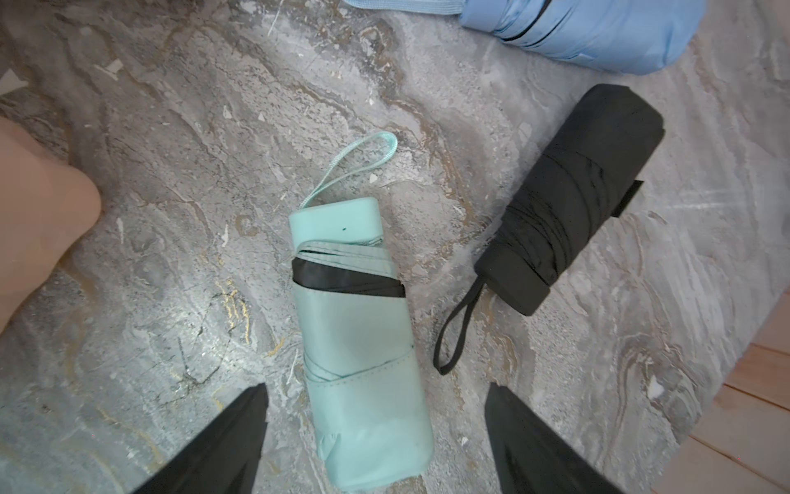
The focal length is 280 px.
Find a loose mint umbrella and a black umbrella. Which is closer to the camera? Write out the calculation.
Loose mint umbrella: pixel (363, 362), depth ≈ 15.7 cm
Black umbrella: pixel (572, 206), depth ≈ 18.5 cm
Depths: 15.7 < 18.5
Answer: loose mint umbrella
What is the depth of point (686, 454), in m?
0.272
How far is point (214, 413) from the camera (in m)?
0.175
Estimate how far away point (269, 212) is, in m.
0.176
